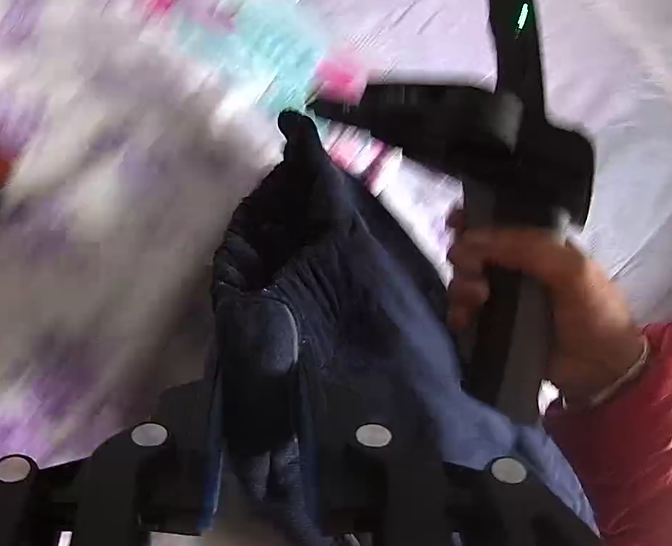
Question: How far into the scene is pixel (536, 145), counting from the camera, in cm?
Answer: 17.7 cm

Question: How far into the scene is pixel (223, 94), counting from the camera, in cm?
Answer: 42.3 cm

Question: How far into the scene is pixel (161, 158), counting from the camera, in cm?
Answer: 25.8 cm

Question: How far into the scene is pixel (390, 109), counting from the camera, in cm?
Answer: 19.6 cm

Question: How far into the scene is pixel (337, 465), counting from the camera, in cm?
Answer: 7.8 cm

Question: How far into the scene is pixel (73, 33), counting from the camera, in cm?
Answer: 26.5 cm

